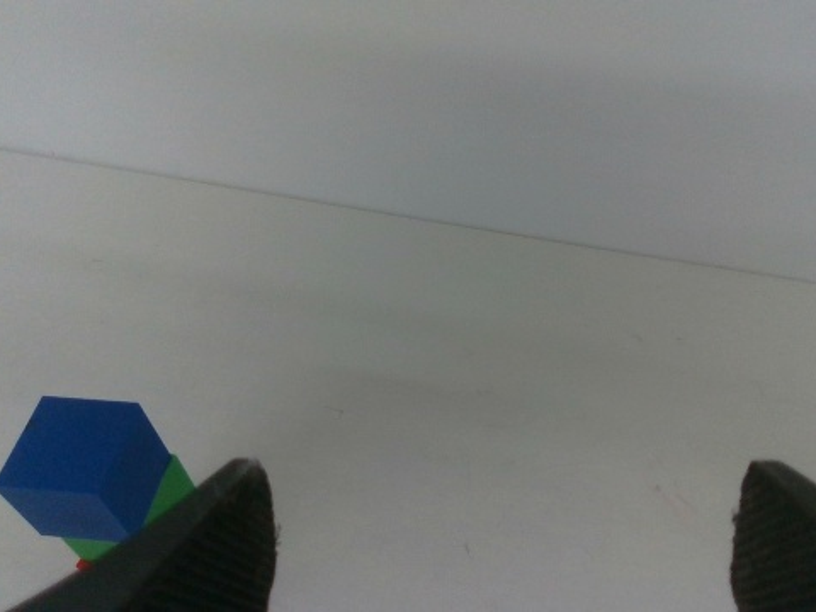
<question>Should the TCP slide left or right to align with the blue cube at (x=80, y=468)?</question>
<answer>Left, no doubt.</answer>
<question>How far away from the viewer does the blue cube at (x=80, y=468) sit, in inches?</question>
<answer>14.6 in.</answer>
